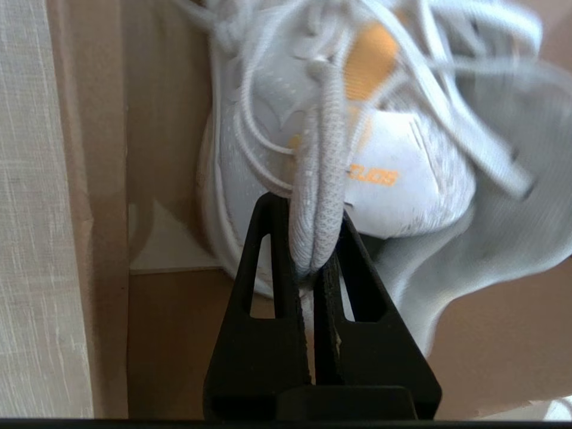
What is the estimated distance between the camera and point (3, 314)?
204 mm

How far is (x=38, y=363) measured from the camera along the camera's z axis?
223mm

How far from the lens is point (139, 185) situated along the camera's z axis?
0.200 m

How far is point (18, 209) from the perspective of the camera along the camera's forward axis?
7.39 inches

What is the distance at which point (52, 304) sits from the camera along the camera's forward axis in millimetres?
216

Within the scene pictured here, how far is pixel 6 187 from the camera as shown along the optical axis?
0.592ft

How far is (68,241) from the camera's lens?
207 mm

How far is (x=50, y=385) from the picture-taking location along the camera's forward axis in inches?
9.15

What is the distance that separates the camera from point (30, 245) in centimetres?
19.7
